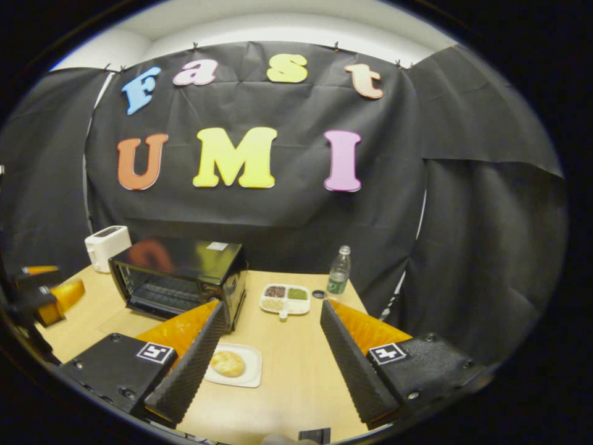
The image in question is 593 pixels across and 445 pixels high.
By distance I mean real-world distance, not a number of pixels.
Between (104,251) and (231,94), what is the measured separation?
98.4 cm

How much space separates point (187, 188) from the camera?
2.419 feet

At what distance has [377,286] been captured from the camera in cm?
93.4

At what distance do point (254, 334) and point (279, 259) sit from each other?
448 millimetres

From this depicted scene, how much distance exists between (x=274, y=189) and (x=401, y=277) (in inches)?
33.11

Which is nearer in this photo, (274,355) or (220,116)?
(274,355)

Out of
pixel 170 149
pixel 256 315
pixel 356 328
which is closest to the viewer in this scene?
pixel 356 328

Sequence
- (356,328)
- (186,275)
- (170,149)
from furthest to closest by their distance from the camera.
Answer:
1. (170,149)
2. (186,275)
3. (356,328)

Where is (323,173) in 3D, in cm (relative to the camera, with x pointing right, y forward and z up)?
(11.7, 80.2, 23.3)

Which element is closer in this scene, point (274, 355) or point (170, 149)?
point (274, 355)

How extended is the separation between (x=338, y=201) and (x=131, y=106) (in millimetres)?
1179

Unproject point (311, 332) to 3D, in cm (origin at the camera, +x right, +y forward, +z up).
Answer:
(5.2, 46.7, -34.4)

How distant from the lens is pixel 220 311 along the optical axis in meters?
0.13

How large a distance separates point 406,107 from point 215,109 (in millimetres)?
965

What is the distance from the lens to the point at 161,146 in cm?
65.9

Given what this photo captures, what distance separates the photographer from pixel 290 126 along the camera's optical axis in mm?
763

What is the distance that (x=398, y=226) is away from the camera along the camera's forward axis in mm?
862

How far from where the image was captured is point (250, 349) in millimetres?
382

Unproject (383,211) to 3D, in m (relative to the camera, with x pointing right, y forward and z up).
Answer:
(0.406, 0.847, 0.060)

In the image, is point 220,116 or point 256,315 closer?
point 256,315

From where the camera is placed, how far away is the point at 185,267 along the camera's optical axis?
0.39 meters

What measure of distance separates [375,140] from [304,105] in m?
0.36

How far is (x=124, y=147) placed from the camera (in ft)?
1.98
